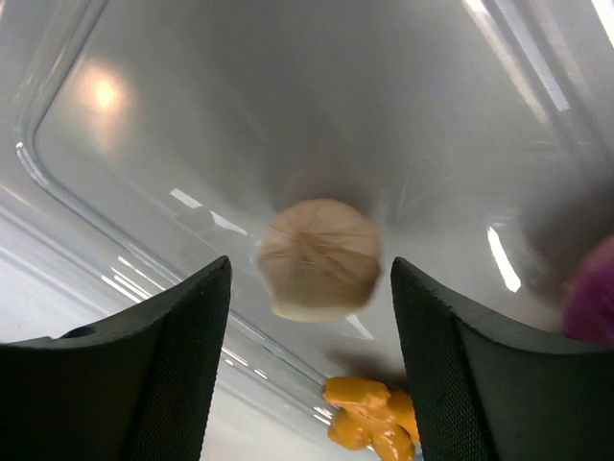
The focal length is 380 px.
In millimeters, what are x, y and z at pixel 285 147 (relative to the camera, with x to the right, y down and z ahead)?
(-8, -31, 148)

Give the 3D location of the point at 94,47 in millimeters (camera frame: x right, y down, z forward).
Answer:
(-78, -65, 136)

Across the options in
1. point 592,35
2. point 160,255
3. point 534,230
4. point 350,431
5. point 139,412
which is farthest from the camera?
point 350,431

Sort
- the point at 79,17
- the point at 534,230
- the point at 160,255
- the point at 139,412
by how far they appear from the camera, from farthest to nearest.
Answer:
1. the point at 160,255
2. the point at 534,230
3. the point at 79,17
4. the point at 139,412

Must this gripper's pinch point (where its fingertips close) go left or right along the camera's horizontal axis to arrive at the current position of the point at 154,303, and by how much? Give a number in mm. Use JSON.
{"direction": "left", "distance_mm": 38}

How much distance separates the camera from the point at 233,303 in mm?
214

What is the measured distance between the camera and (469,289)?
0.584 feet

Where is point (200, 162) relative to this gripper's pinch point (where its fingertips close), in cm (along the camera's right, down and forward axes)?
(-4.3, -4.3, 0.9)

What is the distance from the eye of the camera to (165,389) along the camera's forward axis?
0.083 m

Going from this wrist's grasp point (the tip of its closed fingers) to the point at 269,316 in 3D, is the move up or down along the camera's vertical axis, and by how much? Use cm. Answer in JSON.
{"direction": "down", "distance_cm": 3.7}

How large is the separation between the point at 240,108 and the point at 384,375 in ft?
0.607

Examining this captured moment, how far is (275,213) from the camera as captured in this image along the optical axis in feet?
0.557

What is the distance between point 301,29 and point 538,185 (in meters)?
0.106

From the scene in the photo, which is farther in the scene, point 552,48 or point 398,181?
point 398,181

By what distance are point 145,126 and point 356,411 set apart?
0.636ft

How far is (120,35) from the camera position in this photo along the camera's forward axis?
0.132 meters

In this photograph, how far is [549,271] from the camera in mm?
164

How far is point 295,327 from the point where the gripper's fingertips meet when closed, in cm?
8.3

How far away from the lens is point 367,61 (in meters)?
0.125

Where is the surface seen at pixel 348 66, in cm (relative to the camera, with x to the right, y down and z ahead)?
(1.5, -5.4, 12.7)

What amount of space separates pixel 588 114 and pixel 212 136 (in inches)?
5.44

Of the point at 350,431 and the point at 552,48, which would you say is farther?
the point at 350,431

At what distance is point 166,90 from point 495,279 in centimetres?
16.6

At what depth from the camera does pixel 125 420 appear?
6.8cm

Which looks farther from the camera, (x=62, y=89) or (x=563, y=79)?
(x=62, y=89)

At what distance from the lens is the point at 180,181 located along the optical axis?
0.167 m

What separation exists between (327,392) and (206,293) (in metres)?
0.138
